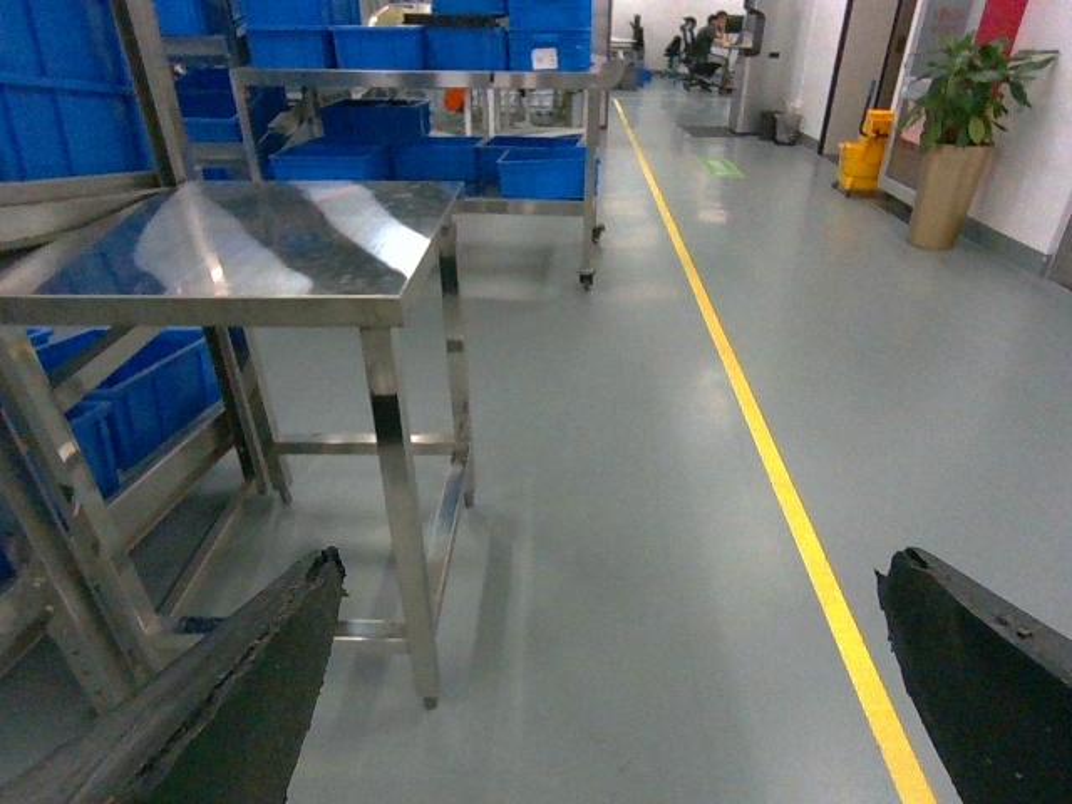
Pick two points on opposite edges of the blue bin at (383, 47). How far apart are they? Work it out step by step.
True size ≈ 34.2 cm
Endpoints: (335, 47), (422, 47)
Apparent size = 422 - 335 = 87 px
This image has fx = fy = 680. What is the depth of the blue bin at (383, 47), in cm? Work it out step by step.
Depth = focal length × true size / apparent size = 680 × 34.2 / 87 = 267.3 cm
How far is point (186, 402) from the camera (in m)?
1.525
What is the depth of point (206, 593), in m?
1.423
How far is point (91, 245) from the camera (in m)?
0.942
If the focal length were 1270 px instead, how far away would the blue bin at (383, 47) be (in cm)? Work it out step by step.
Depth = focal length × true size / apparent size = 1270 × 34.2 / 87 = 499.2 cm
